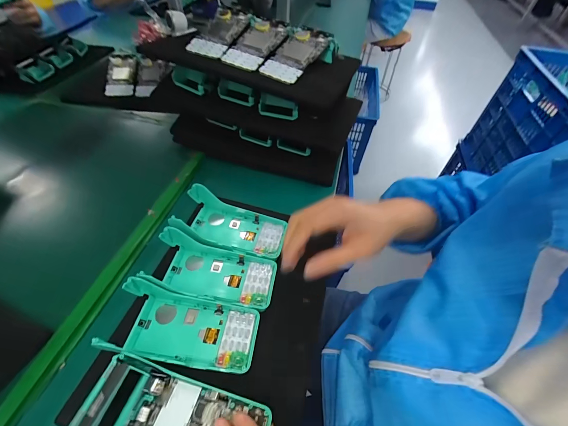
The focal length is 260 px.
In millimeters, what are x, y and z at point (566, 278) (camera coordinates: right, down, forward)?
(190, 44, 174)

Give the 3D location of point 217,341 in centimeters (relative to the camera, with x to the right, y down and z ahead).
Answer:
(-8.3, 16.0, 32.3)

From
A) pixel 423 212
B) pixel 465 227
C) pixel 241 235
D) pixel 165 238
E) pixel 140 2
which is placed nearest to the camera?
pixel 465 227

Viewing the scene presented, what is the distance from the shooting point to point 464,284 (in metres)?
0.242

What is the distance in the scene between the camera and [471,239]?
0.827ft

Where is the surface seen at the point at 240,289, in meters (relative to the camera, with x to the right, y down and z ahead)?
(-0.062, 0.109, 0.367)

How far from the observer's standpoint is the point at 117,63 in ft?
2.194

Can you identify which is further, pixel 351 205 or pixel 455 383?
pixel 351 205

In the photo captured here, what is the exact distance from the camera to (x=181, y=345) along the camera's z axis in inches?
12.47

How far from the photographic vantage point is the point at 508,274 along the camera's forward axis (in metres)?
0.225

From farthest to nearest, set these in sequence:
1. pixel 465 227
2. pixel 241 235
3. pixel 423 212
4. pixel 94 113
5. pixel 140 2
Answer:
pixel 140 2 > pixel 94 113 > pixel 241 235 > pixel 423 212 > pixel 465 227

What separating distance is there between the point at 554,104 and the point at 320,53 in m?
0.809

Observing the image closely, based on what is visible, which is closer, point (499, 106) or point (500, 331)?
point (500, 331)

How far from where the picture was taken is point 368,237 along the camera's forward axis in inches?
10.81

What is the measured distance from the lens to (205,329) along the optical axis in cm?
33.0

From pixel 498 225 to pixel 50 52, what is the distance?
1089mm

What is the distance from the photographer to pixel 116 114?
637 mm

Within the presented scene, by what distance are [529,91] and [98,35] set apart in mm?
1655

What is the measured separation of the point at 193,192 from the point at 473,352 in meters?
0.401

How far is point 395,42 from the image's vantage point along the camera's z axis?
2341 millimetres

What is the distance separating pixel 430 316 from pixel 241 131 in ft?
1.442

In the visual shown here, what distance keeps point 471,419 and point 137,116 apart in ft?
2.512

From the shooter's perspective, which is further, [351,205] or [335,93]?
[335,93]
